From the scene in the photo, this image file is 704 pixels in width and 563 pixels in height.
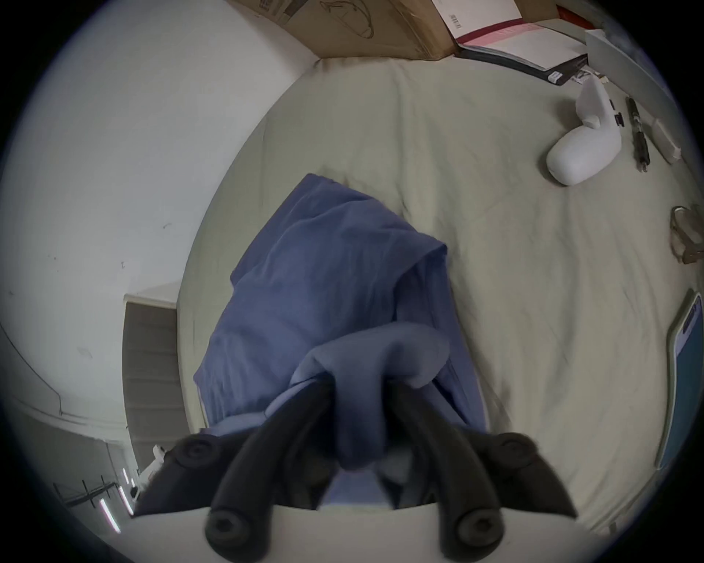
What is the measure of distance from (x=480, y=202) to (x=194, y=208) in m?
1.01

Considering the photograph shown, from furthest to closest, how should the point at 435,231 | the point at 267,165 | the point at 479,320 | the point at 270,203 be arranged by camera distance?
1. the point at 267,165
2. the point at 270,203
3. the point at 435,231
4. the point at 479,320

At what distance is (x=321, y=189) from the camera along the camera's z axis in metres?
0.21

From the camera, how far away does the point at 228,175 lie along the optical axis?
0.60 metres

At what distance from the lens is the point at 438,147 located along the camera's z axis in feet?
0.50

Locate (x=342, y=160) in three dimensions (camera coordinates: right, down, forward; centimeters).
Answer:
(-1.2, -14.5, 22.3)

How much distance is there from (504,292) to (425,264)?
0.06 m

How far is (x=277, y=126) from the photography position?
0.41m

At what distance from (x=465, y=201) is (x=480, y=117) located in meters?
0.10

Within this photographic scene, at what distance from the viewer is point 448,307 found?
0.412 ft

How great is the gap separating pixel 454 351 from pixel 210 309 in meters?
0.51

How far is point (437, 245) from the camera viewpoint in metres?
0.13

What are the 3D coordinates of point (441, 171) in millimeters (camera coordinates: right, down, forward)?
(75, -92, 148)

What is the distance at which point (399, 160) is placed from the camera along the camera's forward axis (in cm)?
17.4

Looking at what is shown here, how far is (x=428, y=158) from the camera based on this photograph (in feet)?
0.51

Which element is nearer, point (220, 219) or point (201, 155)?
point (220, 219)

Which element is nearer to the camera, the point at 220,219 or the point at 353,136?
the point at 353,136

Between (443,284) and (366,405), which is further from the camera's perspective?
(443,284)

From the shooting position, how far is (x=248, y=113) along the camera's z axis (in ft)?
1.74

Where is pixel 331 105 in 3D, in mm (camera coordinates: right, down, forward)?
(-36, -306, 275)

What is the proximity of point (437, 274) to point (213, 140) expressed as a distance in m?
0.87

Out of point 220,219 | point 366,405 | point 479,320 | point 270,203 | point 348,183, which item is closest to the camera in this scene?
point 366,405
